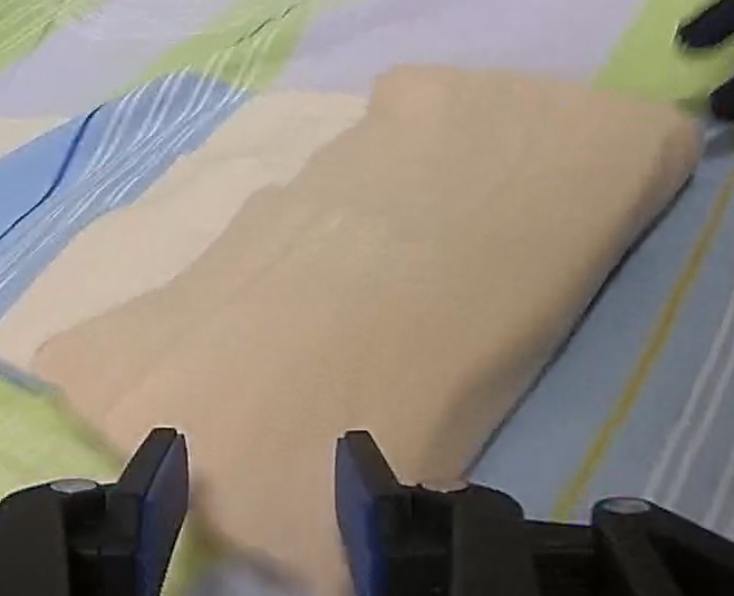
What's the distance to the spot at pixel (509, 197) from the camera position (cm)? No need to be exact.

23 cm

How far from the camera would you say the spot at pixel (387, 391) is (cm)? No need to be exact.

19 cm

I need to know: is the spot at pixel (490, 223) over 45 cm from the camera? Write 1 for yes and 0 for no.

0

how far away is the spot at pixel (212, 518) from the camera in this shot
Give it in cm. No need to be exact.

18 cm

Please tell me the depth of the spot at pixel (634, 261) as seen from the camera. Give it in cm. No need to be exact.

21 cm

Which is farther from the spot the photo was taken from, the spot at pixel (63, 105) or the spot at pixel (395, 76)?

The spot at pixel (63, 105)

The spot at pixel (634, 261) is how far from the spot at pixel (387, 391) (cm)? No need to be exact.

8 cm

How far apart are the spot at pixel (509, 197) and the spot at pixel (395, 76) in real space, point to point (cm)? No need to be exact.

10 cm

